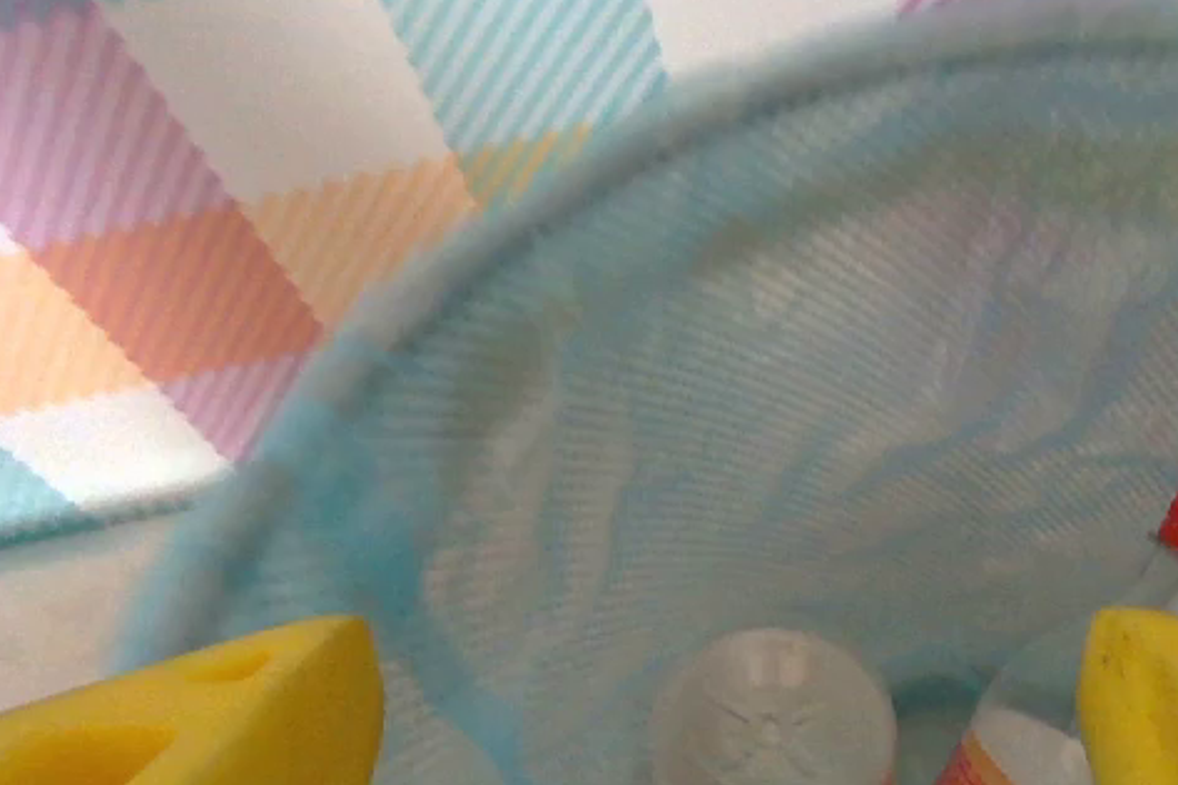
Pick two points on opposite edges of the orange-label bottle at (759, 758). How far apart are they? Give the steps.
Real size ≈ 5.6 cm
Edges: (656, 758), (895, 758)
Size in pixels = 895 - 656 = 239 px
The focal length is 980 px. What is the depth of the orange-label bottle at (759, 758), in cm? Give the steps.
Depth = focal length × real size / size in pixels = 980 × 5.6 / 239 = 23.0 cm
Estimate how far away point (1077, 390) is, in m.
0.240
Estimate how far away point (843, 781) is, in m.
0.224
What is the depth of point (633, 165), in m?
0.179
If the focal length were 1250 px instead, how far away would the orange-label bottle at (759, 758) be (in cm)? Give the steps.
Depth = focal length × real size / size in pixels = 1250 × 5.6 / 239 = 29.3 cm
